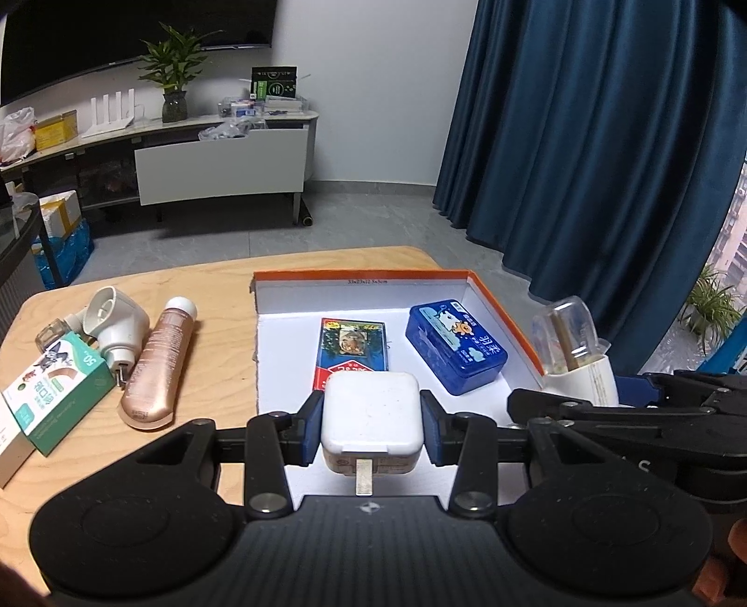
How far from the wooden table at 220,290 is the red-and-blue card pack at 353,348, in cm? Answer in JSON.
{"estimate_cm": 17.3}
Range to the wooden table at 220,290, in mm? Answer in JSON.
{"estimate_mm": 356}
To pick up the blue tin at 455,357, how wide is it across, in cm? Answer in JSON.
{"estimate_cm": 6.2}
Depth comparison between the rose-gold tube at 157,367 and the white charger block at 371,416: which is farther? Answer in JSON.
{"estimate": "rose-gold tube"}
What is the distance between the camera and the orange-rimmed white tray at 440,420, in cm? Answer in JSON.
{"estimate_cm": 11.4}
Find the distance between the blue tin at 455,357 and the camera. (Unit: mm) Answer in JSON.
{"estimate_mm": 279}
